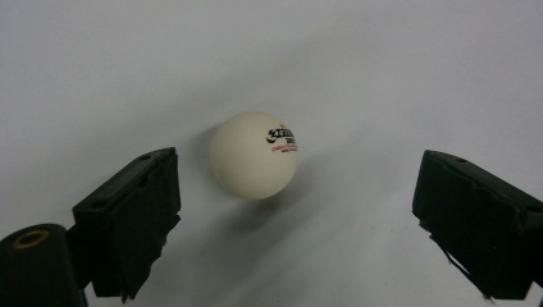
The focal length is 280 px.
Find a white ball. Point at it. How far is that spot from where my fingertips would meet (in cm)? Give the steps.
Where the fingertips would meet: pixel (295, 172), depth ≈ 11.4 cm
White ball: pixel (254, 157), depth ≈ 11.0 cm
Ahead = object depth - fingertip depth = 11.0 - 11.4 = -0.4 cm
Right of the fingertips ≈ -1.6 cm
Down from the fingertips ≈ -0.6 cm
Total distance = sqrt(ahead^2 + right^2 + down^2) = sqrt((-0.4)^2 + (-1.6)^2 + (-0.6)^2) = 1.8 cm
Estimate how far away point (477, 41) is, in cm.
19.2
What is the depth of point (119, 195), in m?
0.066
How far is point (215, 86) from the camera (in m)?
0.158
